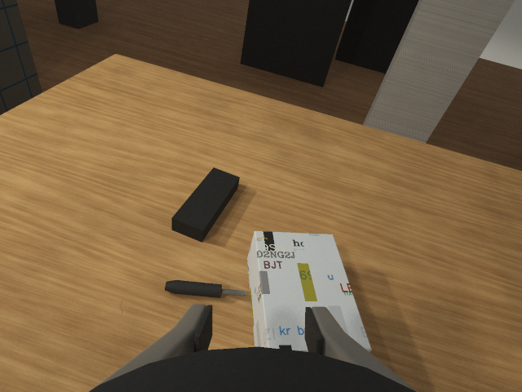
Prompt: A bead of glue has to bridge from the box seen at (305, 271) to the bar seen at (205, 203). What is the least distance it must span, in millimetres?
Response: 40

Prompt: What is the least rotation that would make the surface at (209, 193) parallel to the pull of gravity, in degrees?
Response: 90

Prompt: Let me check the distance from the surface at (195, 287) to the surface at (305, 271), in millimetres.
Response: 79

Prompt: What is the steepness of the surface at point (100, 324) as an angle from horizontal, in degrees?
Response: 0

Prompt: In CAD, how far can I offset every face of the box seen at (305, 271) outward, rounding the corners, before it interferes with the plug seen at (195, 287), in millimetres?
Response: 4

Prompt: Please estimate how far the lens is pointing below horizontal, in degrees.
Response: 42

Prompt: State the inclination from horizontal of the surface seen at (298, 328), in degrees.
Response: 0

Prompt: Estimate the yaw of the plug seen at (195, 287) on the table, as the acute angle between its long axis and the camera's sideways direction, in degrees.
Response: 0

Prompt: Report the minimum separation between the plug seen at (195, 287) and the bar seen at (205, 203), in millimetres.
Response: 42

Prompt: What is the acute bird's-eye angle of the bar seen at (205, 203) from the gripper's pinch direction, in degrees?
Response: 71

